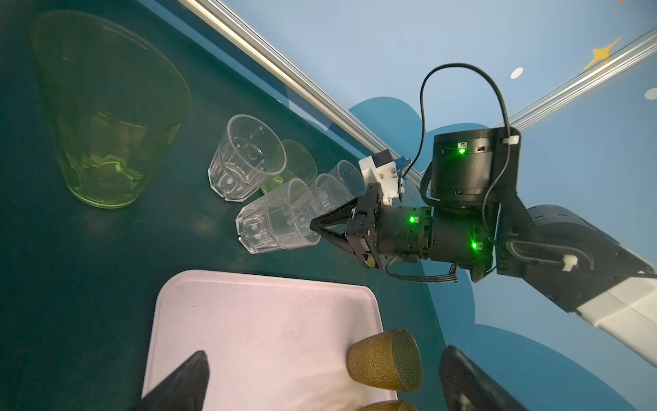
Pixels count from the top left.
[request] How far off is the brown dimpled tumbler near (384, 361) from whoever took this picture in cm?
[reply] Estimated at 31.5 cm.
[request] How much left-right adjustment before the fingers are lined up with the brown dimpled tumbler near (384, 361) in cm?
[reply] Something like 8.2 cm right.
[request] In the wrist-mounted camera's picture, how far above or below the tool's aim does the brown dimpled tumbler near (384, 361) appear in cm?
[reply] The brown dimpled tumbler near (384, 361) is 21.8 cm down.
